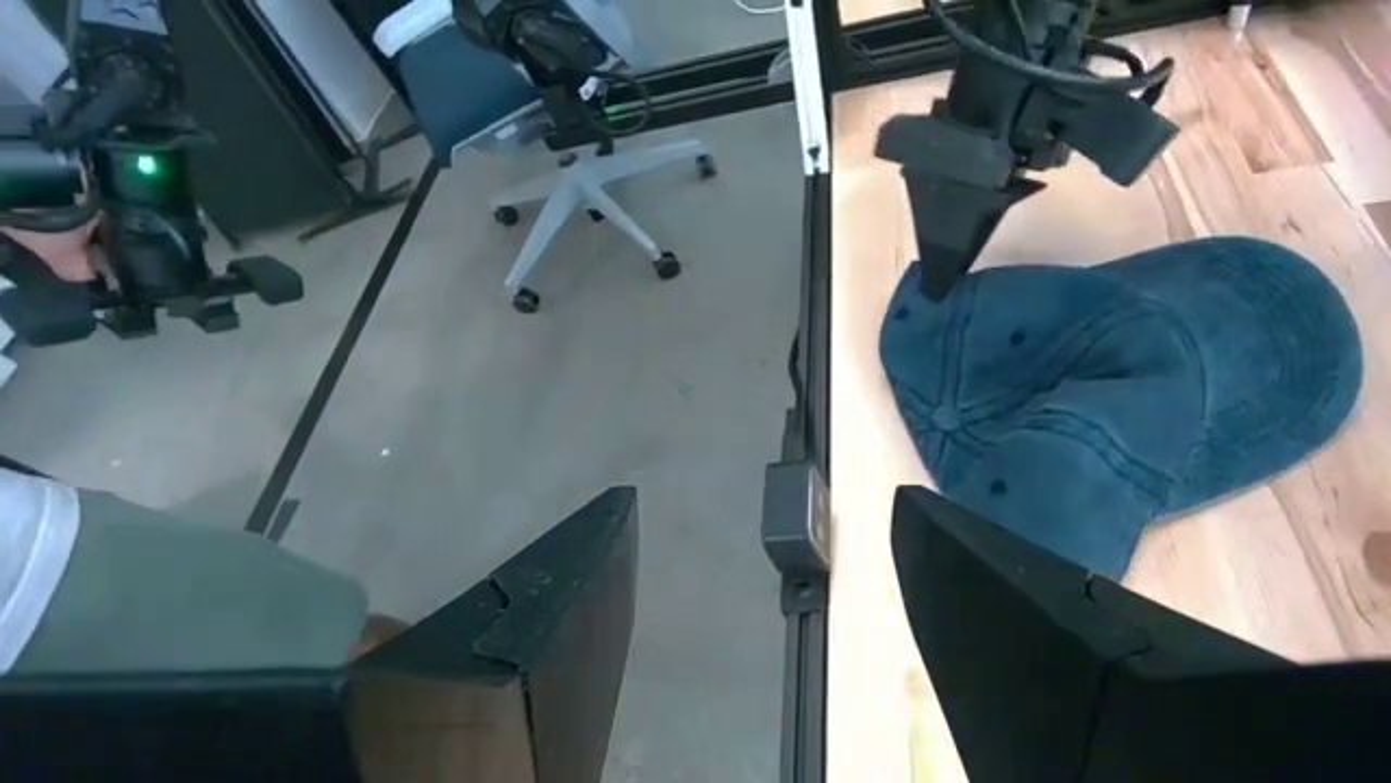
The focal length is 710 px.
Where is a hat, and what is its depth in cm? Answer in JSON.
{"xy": [1118, 388], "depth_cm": 34.2}
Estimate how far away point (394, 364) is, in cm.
209.5
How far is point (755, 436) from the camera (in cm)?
152.9
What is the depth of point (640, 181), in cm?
219.8
